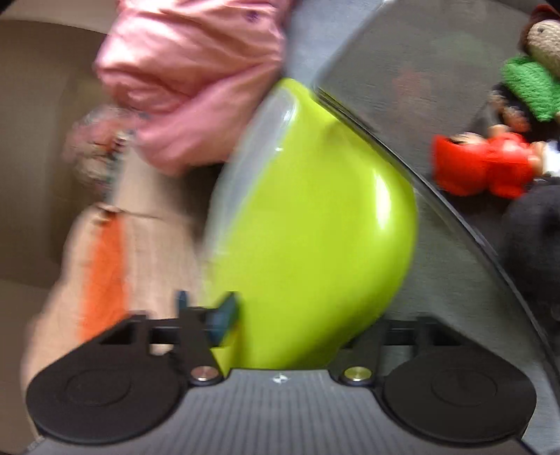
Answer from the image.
1. Point to an orange strip.
(105, 252)
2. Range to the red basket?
I don't see the red basket anywhere in the frame.
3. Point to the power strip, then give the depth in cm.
I can't answer that: there isn't a power strip in the photo.
